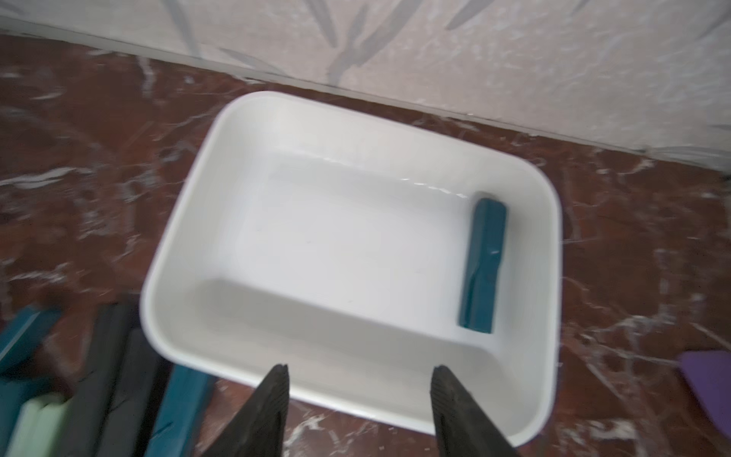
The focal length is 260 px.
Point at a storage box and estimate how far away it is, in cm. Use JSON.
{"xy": [335, 237], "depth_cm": 30.5}
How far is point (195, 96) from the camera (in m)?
0.35
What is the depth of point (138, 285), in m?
0.28
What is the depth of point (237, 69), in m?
0.37
